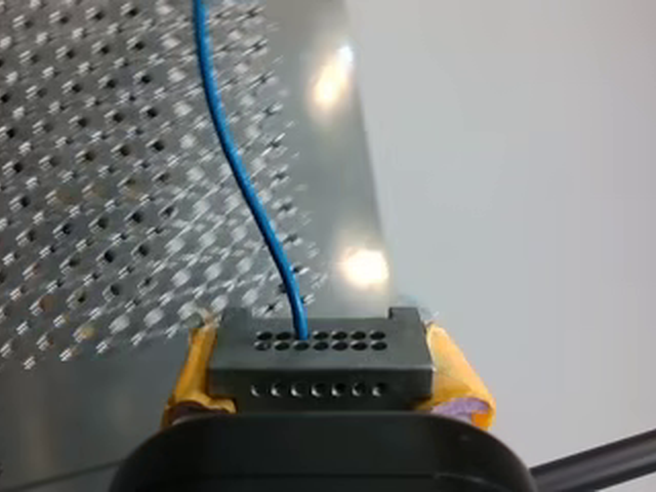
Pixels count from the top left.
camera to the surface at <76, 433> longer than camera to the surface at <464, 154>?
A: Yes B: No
B
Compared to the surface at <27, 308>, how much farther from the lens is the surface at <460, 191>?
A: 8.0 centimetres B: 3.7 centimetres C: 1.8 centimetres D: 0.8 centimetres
A
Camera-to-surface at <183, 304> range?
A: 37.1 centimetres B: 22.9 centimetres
A
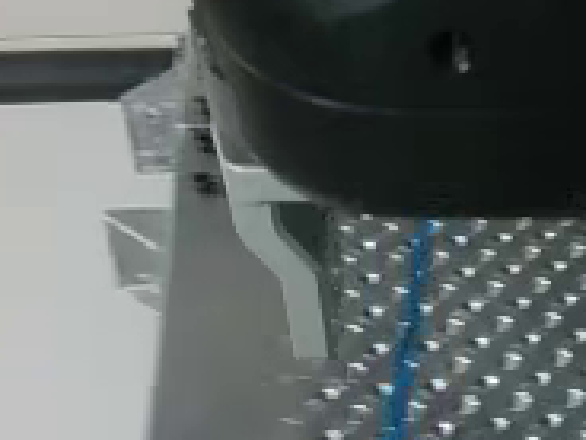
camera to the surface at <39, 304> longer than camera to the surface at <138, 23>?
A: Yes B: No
B
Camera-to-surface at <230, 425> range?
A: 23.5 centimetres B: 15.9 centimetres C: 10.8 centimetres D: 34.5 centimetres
D
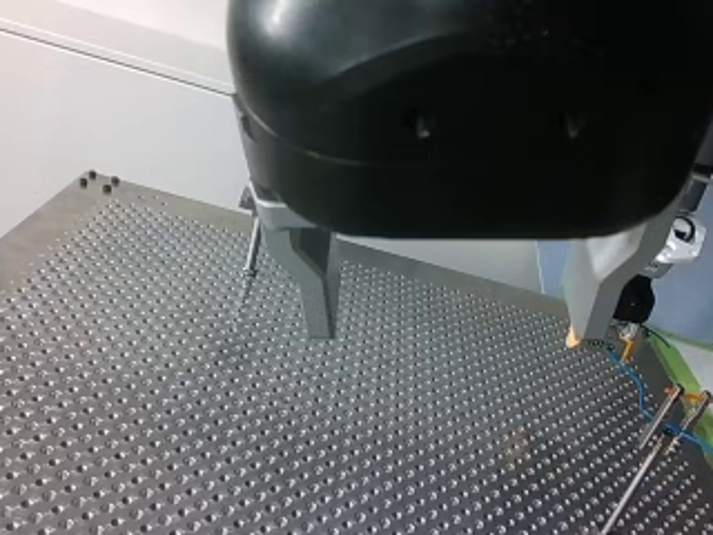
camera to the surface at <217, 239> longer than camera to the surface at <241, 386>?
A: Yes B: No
A
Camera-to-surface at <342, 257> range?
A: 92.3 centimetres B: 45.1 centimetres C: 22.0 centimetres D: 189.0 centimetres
A
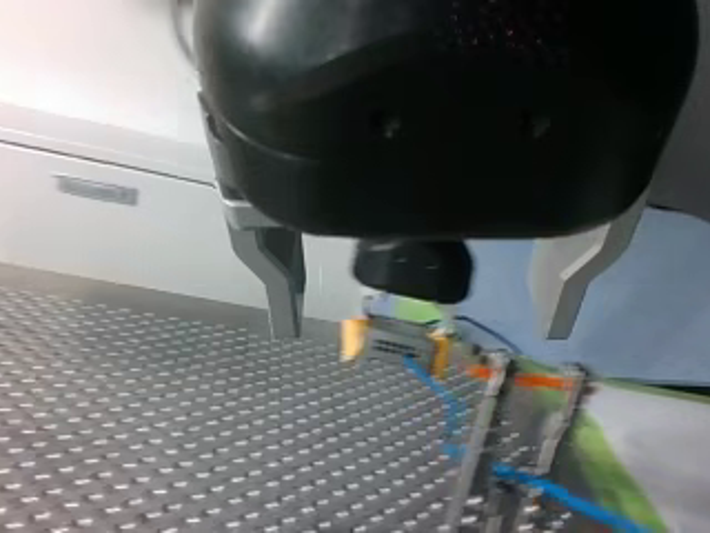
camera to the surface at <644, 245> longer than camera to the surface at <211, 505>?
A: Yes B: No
A
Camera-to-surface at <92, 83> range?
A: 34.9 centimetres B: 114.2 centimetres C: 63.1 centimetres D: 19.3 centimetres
B
